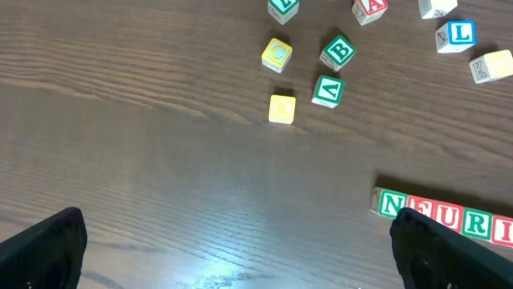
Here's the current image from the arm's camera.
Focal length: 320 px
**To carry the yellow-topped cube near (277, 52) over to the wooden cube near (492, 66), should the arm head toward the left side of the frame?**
No.

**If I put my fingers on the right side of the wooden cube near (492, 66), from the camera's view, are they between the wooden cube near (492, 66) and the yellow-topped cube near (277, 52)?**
No.

